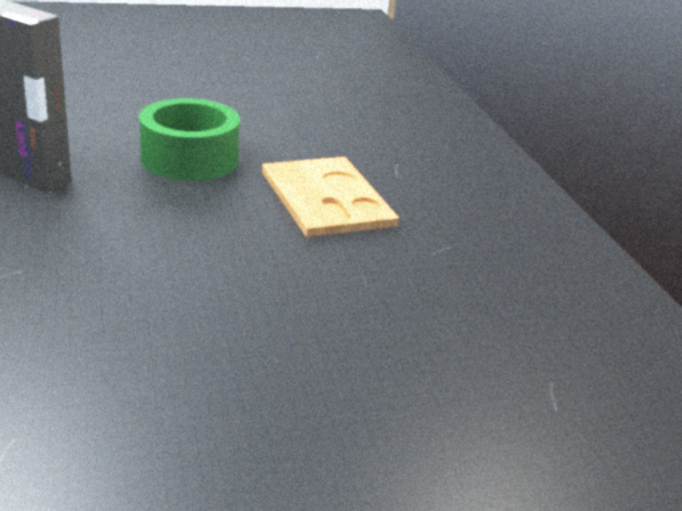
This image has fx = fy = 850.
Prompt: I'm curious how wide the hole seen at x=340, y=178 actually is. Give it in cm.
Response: Around 3.6 centimetres.

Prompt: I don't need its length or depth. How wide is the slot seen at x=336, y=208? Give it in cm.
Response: Around 1.9 centimetres.

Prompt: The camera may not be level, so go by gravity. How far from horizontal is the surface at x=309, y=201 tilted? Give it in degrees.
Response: Around 0 deg.

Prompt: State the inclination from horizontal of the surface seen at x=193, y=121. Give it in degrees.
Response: Around 90 deg.

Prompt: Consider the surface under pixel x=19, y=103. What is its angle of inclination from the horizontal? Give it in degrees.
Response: Around 90 deg.

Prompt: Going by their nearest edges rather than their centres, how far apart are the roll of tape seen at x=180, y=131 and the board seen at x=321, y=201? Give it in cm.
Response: Around 2.9 centimetres.

